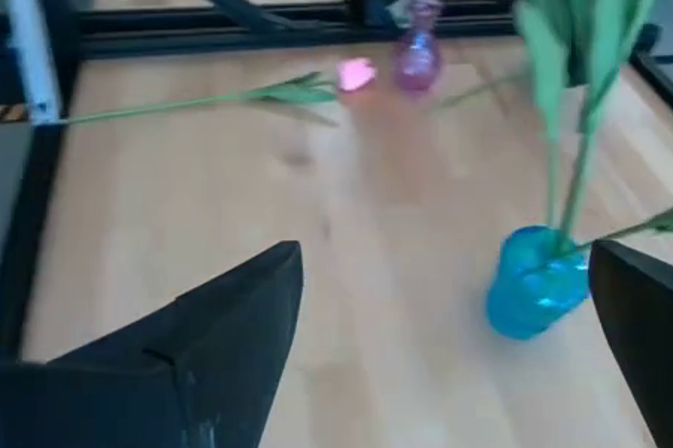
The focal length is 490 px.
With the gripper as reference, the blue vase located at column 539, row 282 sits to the right.
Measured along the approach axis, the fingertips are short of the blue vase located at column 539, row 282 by 20.5 cm.
